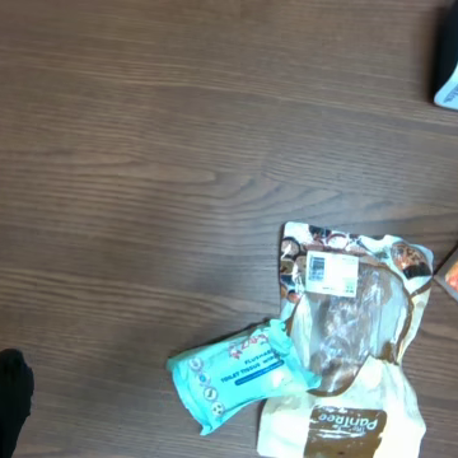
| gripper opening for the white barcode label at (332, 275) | 5 centimetres |
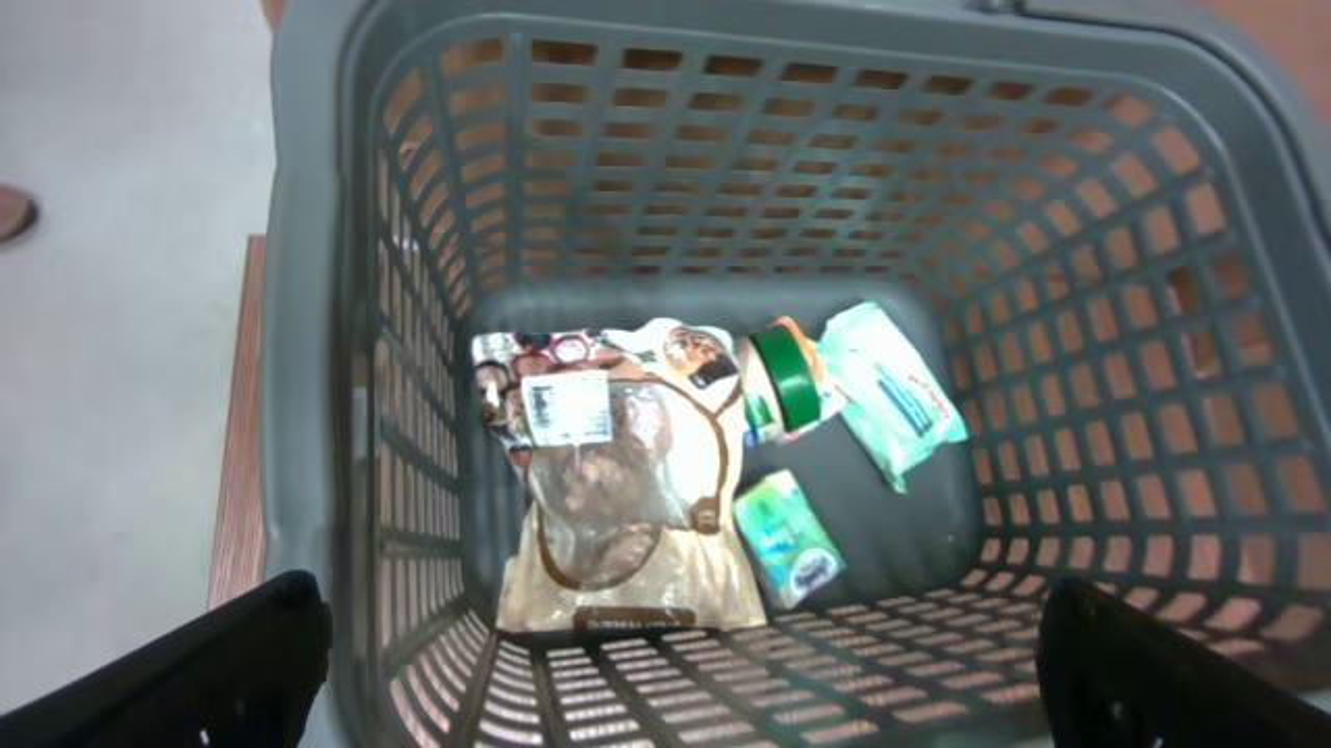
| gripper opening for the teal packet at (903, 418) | 7 centimetres |
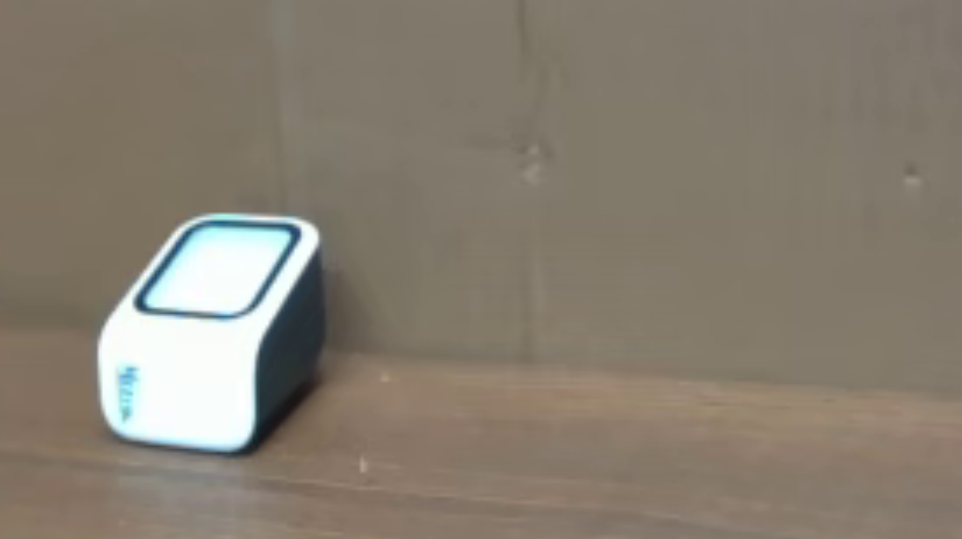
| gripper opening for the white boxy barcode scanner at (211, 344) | 11 centimetres |
